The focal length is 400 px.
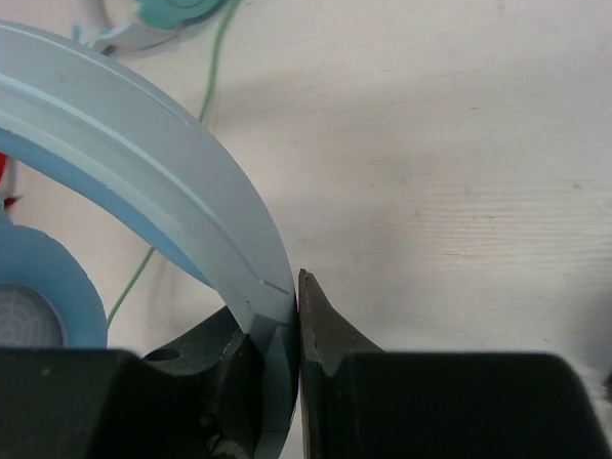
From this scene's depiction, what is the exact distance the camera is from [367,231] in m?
0.255

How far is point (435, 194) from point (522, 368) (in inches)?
8.52

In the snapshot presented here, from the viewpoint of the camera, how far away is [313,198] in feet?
0.896

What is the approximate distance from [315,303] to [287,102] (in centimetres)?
21.3

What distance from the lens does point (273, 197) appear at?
287 millimetres

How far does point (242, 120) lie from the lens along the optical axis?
1.000 feet

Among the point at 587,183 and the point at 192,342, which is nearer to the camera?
the point at 192,342

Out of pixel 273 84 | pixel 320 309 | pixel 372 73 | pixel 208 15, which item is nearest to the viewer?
pixel 320 309

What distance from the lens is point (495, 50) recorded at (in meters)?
0.234

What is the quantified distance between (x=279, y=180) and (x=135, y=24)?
17.1cm

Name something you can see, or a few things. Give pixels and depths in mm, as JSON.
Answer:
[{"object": "wide headband", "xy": [157, 159], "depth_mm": 86}]

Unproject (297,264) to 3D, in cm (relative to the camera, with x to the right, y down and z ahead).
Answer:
(-0.6, 2.4, 27.3)

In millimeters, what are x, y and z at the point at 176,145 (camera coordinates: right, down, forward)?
(-30, -20, 94)

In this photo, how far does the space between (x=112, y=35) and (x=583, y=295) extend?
37.9 cm

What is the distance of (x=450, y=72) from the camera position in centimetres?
24.3

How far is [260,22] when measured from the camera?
0.307 meters

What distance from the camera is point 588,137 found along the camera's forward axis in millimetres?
210
